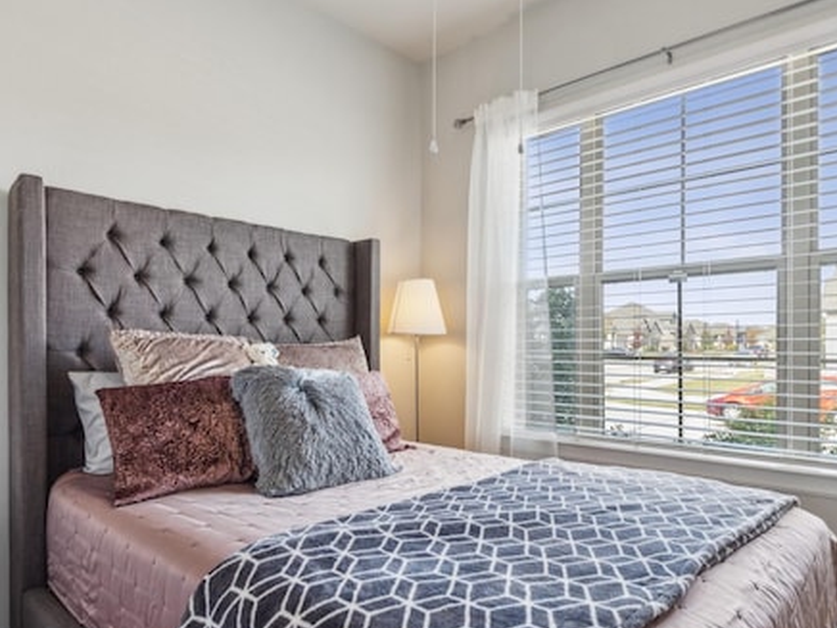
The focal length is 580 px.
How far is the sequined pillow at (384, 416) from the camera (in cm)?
231.4
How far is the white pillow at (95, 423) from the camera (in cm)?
186.7
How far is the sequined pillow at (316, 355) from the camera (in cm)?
246.7
